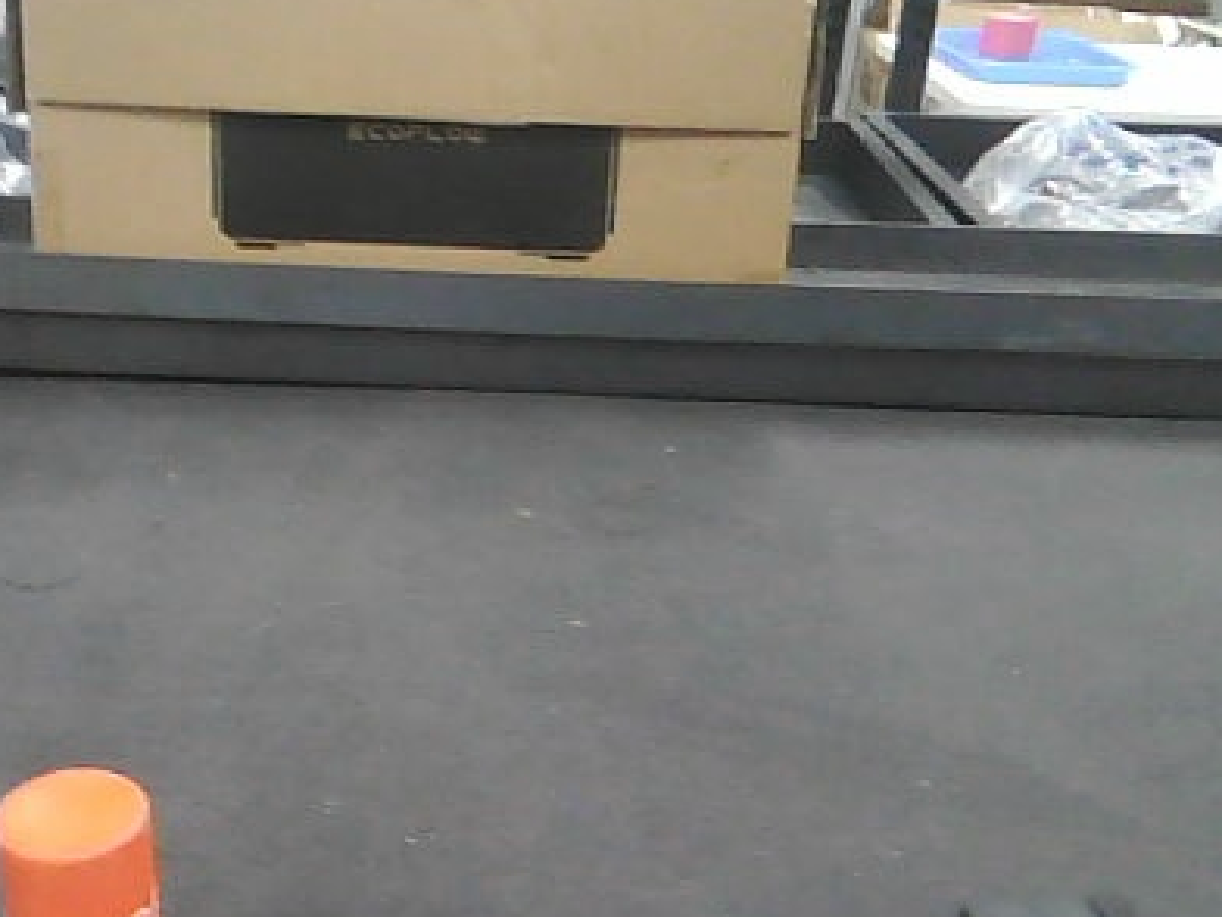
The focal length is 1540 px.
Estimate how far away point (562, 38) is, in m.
0.866
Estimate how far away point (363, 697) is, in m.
0.646
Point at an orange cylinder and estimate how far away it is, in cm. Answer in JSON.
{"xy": [73, 831], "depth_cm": 44.0}
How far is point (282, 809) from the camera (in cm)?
57.6
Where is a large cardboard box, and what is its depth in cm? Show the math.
Location: (419, 73)
Opposite edges: (27, 59), (806, 87)
Span in the image = √((806 - 27)² + (87 - 59)²) = 780 px
Physical span ≈ 44.4 cm
Distance = focal length · physical span / span in the image = 1540 · 44.4 / 780 = 87.7 cm
